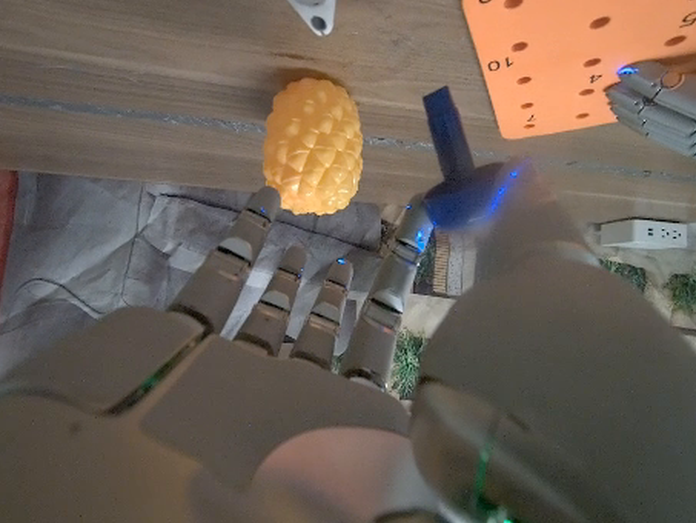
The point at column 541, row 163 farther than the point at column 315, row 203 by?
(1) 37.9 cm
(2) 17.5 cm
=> 2
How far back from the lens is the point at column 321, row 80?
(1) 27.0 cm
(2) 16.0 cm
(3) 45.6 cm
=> 1
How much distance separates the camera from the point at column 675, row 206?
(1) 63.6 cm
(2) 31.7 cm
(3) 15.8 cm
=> 1
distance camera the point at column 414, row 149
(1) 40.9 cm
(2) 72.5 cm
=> 1
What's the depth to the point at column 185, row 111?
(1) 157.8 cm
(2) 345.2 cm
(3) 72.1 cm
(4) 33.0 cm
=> 4
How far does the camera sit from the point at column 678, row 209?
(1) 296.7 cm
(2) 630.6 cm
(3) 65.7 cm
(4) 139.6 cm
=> 3
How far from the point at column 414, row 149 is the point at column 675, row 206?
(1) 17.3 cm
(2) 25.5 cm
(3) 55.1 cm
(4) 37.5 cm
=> 3
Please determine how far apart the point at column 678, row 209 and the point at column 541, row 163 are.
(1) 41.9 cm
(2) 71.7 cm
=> 1
